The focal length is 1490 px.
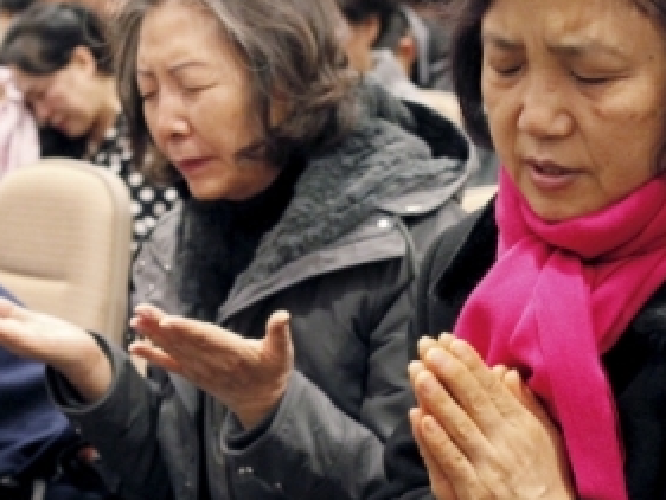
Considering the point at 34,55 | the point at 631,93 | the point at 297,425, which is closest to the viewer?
the point at 631,93

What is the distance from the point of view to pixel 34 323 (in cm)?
172

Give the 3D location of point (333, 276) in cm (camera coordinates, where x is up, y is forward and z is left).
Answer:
(-3, 171, 0)

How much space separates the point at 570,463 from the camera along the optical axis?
1.19 meters

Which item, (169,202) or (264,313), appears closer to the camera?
(264,313)

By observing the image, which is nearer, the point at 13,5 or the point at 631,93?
the point at 631,93

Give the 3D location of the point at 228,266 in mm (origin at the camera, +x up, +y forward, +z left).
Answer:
(-21, 1870, 131)

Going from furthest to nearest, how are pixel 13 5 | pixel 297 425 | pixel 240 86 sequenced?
pixel 13 5 → pixel 240 86 → pixel 297 425

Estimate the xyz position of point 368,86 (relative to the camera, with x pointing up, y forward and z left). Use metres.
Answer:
(0.21, 1.92, -0.04)

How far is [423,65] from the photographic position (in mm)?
4931

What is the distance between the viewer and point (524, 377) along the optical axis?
4.01 feet

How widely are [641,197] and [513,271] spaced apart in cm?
13

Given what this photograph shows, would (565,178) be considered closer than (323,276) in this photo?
Yes

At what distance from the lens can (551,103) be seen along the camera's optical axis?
1177 mm

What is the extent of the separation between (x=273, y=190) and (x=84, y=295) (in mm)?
727

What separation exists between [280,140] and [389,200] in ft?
0.56

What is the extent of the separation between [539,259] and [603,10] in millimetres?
205

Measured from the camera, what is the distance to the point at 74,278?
2.53 m

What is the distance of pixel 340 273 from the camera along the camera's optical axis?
1.71 m

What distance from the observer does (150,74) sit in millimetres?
1857

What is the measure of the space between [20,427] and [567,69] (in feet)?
3.59

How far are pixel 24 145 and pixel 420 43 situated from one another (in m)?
1.62

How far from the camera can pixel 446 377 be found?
1152 millimetres
